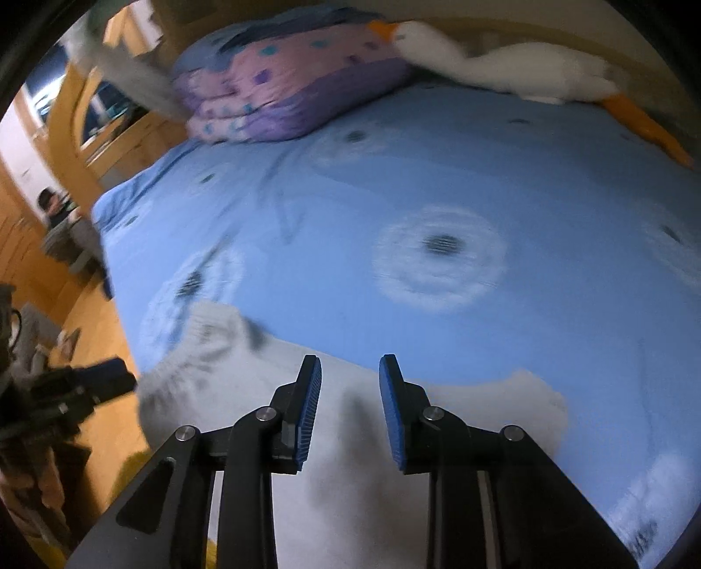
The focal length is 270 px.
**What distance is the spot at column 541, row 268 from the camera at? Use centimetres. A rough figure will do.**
21

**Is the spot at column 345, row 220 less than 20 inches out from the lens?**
yes

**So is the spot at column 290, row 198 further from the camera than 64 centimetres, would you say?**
no

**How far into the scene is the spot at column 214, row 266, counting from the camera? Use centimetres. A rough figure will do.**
31

